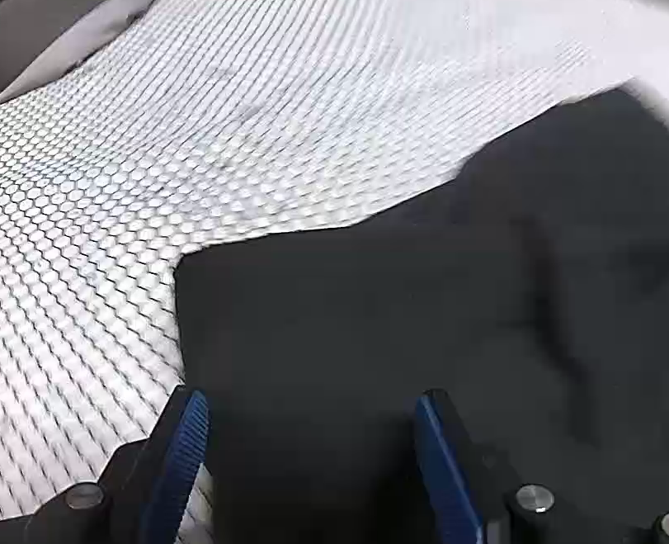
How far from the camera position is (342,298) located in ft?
0.511

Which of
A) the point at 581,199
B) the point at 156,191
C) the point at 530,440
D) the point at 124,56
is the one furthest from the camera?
the point at 124,56

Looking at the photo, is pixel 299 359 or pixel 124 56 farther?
pixel 124 56

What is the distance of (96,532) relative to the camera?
0.066 metres

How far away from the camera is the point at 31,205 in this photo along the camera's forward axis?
0.254 metres

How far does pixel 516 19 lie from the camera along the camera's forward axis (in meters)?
0.378

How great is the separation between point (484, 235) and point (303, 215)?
0.335 feet

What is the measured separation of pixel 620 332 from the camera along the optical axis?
150 millimetres

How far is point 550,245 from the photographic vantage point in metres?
0.165

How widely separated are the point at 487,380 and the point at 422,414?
38mm

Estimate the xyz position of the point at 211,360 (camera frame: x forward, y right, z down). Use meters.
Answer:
(0.147, -0.037, 0.026)

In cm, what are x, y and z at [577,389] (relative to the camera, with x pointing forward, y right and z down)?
(13.9, 7.4, 3.5)

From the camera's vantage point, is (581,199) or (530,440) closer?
(530,440)

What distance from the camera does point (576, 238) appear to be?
6.67 inches

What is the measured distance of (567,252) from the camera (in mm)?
164

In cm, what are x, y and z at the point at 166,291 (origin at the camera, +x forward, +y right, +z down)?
(21.8, -7.5, 0.9)

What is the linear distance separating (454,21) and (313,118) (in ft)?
0.580

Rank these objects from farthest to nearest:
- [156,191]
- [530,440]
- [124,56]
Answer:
[124,56] > [156,191] > [530,440]

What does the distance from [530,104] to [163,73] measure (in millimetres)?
257

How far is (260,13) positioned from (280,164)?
0.644 feet

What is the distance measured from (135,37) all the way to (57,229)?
8.64 inches

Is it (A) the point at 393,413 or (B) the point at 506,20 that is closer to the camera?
(A) the point at 393,413

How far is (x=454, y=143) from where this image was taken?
281mm
